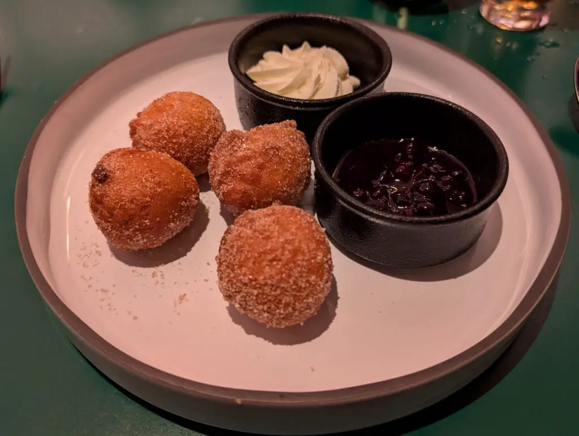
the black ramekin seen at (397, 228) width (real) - 0.075 m.
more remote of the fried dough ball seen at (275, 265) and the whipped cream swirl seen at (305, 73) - The whipped cream swirl.
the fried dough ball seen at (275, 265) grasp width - 0.041 m.
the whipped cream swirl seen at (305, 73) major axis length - 0.051 m.
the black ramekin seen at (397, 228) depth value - 0.268 m.
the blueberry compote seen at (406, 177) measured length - 0.056 m.
